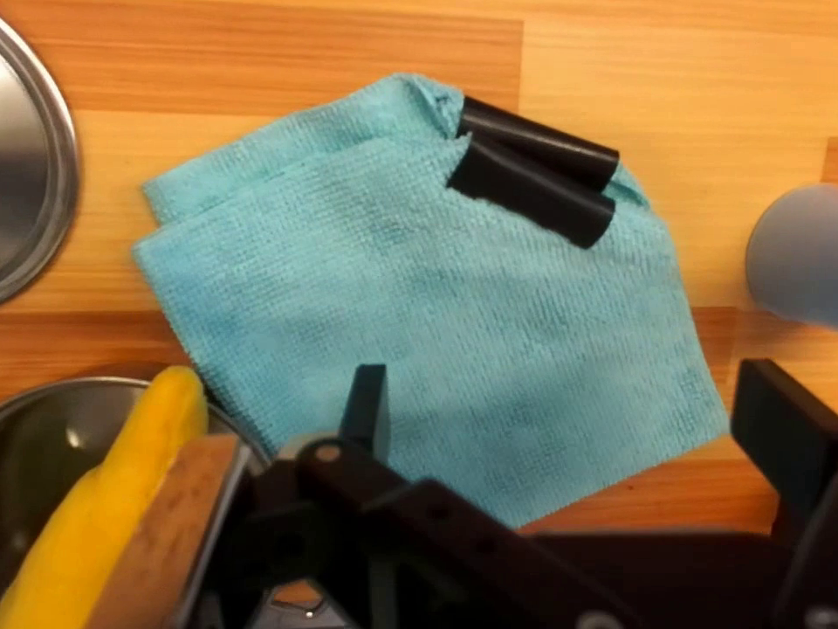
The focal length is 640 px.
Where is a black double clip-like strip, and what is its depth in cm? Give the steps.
Location: (535, 169)
Edge pixels: (467, 151), (614, 204)
Apparent size = sqrt((614 - 467)^2 + (204 - 151)^2) = 156 px
Actual size ≈ 5.3 cm
Distance from the camera = focal length * actual size / apparent size = 640 * 5.3 / 156 = 21.7 cm
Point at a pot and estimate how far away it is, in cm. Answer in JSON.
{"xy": [15, 459], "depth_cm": 20.6}
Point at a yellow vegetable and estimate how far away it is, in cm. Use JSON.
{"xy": [139, 457], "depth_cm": 17.2}
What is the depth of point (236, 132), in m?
0.209
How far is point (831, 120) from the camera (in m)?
0.234
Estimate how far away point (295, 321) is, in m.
0.211
